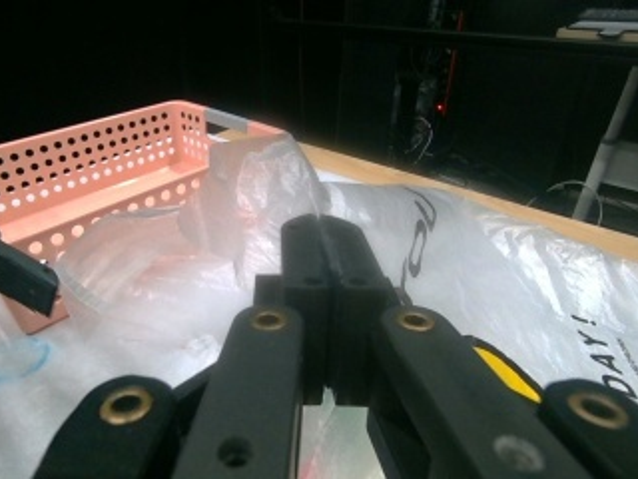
Find the depth of the spot at (166,174).
A. 1702 mm
B. 1159 mm
C. 538 mm
D. 790 mm
Answer:
C.
Can you see whether the spot at (154,88) or the spot at (493,148) is farther from the camera?
A. the spot at (493,148)
B. the spot at (154,88)
Answer:
A.
When you look at this photo, can you tell me which of the two, the spot at (60,446) or the spot at (359,306), is positioned farther away from the camera that took it?
A. the spot at (60,446)
B. the spot at (359,306)
Answer:
B.
